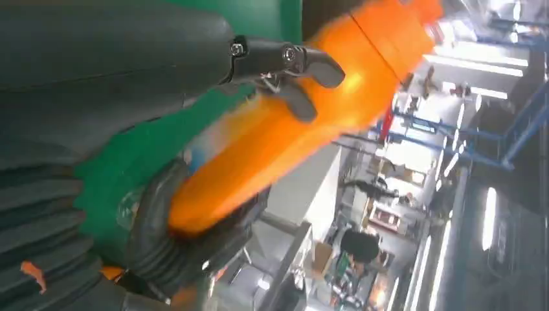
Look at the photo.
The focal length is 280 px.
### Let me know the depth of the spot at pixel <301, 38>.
682 millimetres

